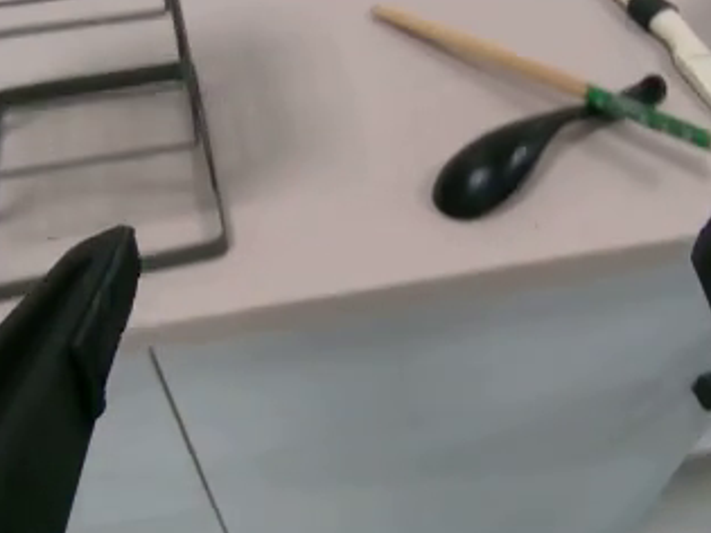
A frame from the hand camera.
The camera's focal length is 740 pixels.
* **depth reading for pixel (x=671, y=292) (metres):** 0.404
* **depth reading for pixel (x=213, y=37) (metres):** 0.488
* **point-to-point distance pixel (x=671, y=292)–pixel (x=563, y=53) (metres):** 0.165
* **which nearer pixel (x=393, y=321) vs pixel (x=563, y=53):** pixel (x=393, y=321)
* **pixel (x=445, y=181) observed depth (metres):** 0.361
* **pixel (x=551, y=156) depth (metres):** 0.391
